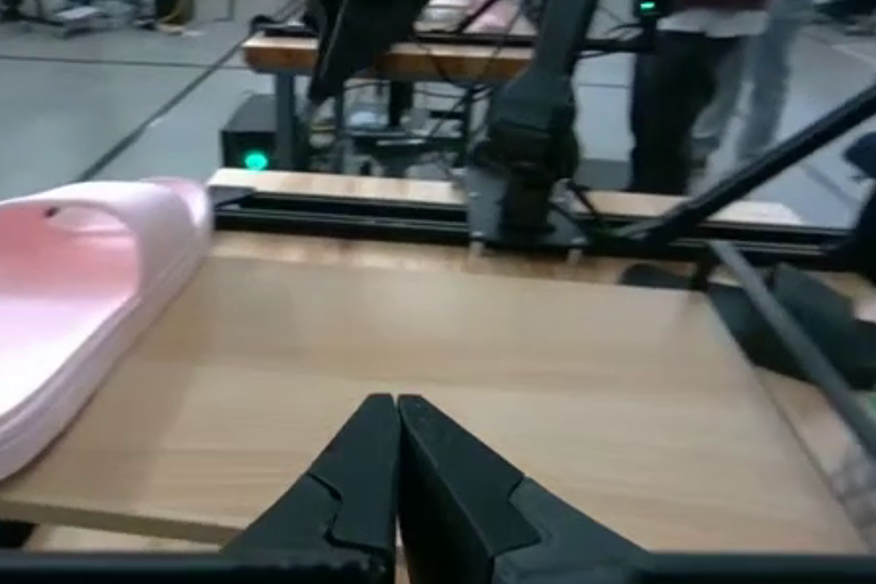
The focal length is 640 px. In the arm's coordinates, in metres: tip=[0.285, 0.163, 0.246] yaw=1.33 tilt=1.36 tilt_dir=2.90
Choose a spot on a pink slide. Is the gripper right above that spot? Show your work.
Pink slide: at (30, 332)
Spot straight below the gripper: below the picture
Gap right in the picture ≈ -0.155 m
Gap up in the picture ≈ 0.156 m
Picture right, in the arm's axes = (cos(yaw), sin(yaw)) = (cos(1.33), sin(1.33)) = (0.238, 0.971)
Picture up, in the arm's axes = (-sin(yaw), cos(yaw)) = (-0.971, 0.238)
Move = gap right × picture right + gap up × picture up = -0.155 × (0.238, 0.971) + 0.156 × (-0.971, 0.238) = (-0.188, -0.113) m
Goal = tip + move = (0.285, 0.163) + (-0.188, -0.113) = (0.097, 0.050) m
Length of the move = √((-0.188)² + (-0.113)²) = 0.219 m
Lined up (within 0.02 m)? 0.219 ≥ 0.02, so no
